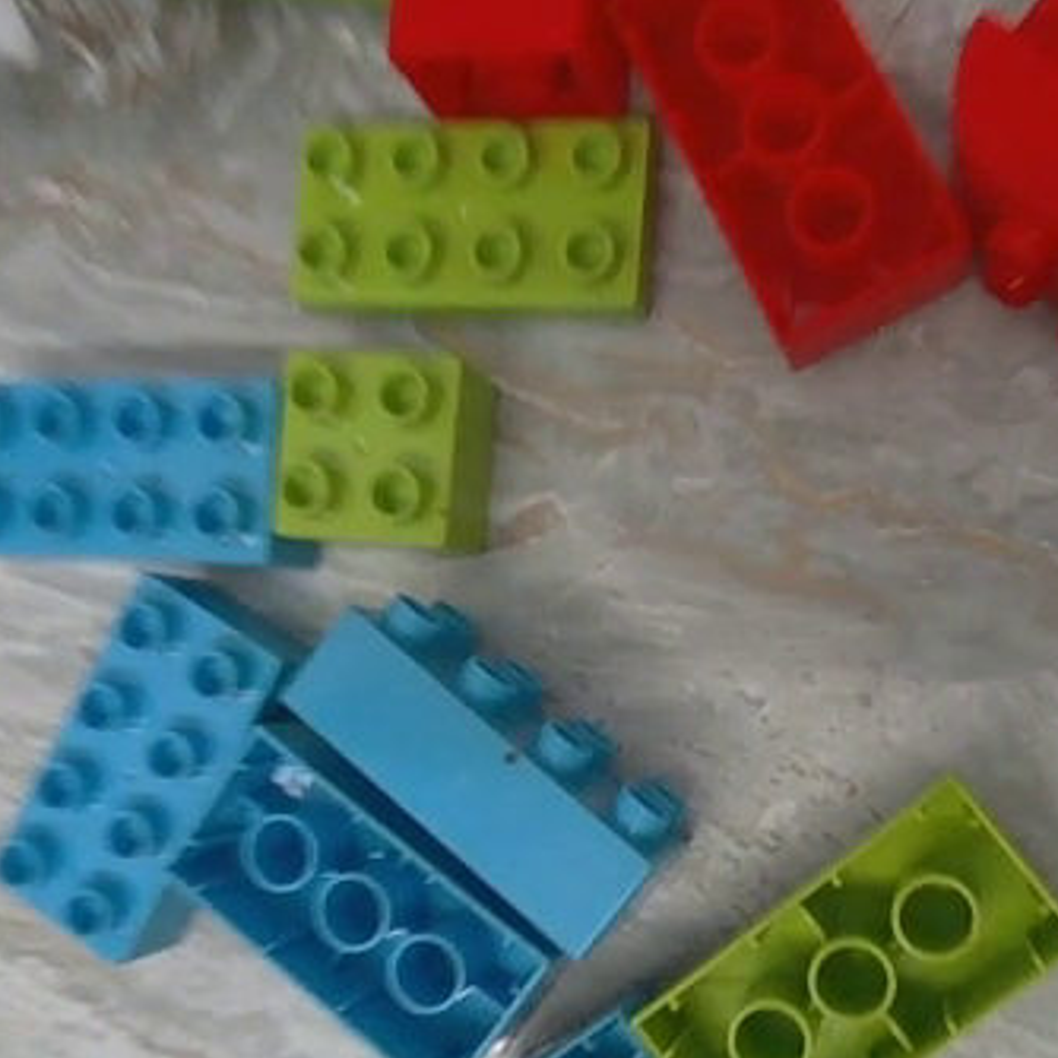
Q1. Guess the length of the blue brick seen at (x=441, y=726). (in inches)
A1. 2.5 inches

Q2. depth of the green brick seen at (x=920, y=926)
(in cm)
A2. 19.1 centimeters

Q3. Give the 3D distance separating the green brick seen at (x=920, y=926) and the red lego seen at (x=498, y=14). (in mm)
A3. 155 millimeters

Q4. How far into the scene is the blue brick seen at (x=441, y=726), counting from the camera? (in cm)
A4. 19.1 centimeters

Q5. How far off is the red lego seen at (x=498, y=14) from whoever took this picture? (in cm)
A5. 18.9 centimeters

